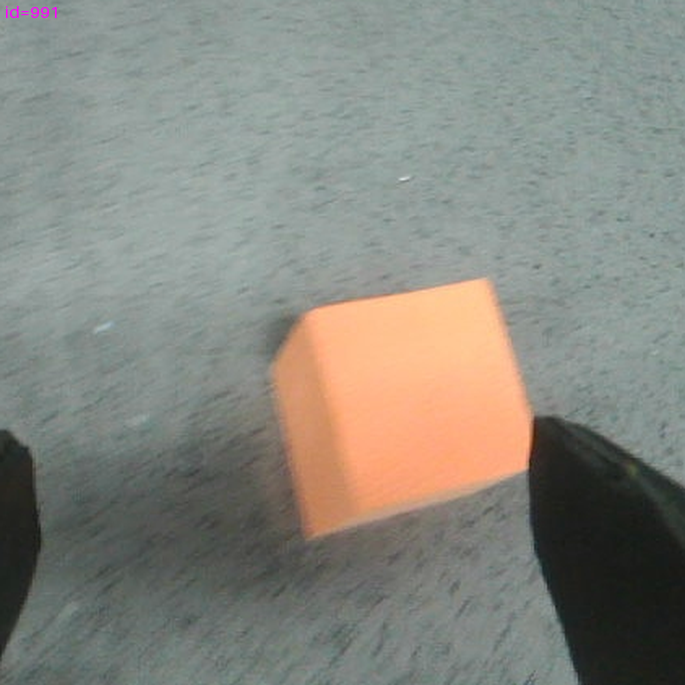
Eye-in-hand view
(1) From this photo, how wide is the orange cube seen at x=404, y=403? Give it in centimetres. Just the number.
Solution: 8.3
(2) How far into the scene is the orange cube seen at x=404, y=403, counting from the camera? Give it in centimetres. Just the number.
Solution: 22.6
